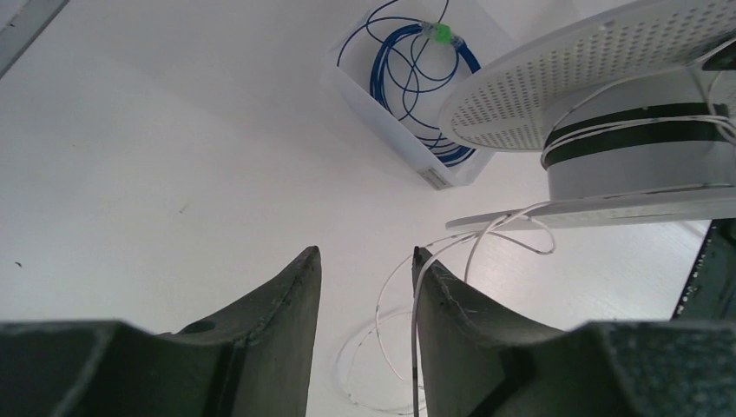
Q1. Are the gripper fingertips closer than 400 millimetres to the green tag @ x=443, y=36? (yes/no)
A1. Yes

